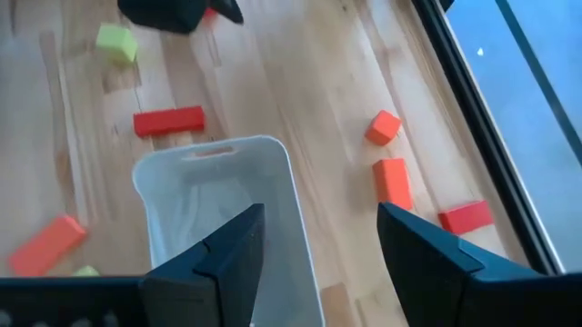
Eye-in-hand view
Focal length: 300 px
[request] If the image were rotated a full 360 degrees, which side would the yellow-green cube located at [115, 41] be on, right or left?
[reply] left
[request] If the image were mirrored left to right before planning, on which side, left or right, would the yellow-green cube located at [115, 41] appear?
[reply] right
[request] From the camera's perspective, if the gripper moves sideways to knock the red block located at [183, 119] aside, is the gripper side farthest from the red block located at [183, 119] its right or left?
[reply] right
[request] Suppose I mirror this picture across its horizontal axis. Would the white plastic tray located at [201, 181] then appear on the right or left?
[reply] left
